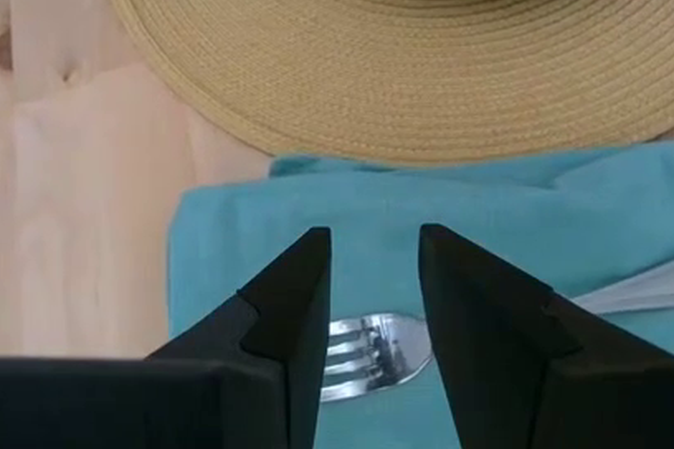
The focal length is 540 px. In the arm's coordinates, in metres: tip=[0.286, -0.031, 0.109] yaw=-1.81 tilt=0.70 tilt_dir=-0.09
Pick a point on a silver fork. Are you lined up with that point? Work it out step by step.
Silver fork: at (367, 350)
Where the gripper would land if lowered straight down: (392, 298)
Error right in the image ≈ -0.010 m
Error up in the image ≈ -0.018 m
Image right, in the arm's axes = (cos(yaw), sin(yaw)) = (cos(-1.81), sin(-1.81)) = (-0.237, -0.972)
Image up, in the arm's axes = (-sin(yaw), cos(yaw)) = (0.972, -0.237)
Move = error right * image right + error up * image up = -0.010 * (-0.237, -0.972) + (-0.018) * (0.972, -0.237) = (-0.015, 0.014) m
Goal = tip + move = (0.286, -0.031) + (-0.015, 0.014) = (0.271, -0.017) m
Distance to move = sqrt((-0.015)^2 + 0.014^2) = 0.021 m
Lined up (within 0.02 m)? 0.021 >= 0.02, so no
